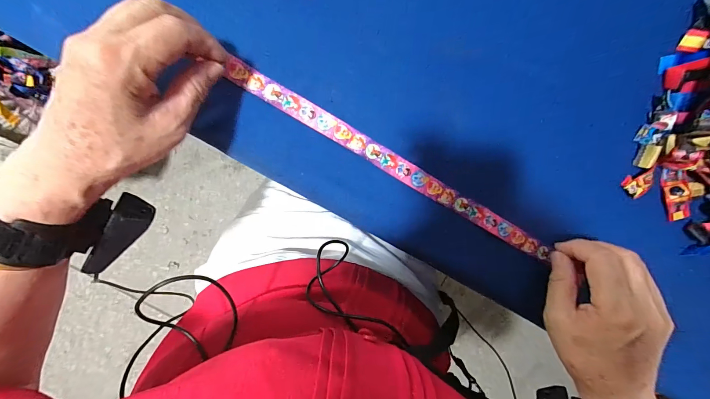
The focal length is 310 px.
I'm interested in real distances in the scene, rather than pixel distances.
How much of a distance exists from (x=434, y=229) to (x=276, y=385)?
8.29 inches

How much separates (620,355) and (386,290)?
21.7cm

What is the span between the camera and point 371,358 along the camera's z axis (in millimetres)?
215

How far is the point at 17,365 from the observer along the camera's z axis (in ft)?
0.791

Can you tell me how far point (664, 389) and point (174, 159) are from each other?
4.443ft

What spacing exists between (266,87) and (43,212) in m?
0.183

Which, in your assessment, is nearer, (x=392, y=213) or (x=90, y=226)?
(x=90, y=226)

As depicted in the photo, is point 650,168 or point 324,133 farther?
point 650,168

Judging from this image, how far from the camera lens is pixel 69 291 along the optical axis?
90.6cm

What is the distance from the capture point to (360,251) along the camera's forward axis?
1.491ft

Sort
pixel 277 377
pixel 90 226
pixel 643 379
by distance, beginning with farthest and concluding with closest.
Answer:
pixel 643 379 → pixel 90 226 → pixel 277 377

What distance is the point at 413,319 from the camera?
35.6cm

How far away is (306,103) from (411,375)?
24.1 centimetres

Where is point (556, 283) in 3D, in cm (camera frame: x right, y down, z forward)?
(19.6, 8.1, 29.8)

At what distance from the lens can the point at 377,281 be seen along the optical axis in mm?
378

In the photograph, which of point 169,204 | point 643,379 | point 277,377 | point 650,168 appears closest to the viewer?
point 277,377

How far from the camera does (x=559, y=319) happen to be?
281 mm

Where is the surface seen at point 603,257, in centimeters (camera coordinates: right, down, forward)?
(21.6, 5.0, 26.6)

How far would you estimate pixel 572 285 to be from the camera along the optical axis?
0.288 metres

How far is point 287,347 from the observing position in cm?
19.6

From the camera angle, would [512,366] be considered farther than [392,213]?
Yes

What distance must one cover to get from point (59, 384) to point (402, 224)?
1211mm

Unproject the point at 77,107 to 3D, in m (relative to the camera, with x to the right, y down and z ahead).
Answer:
(-0.159, -0.052, 0.176)
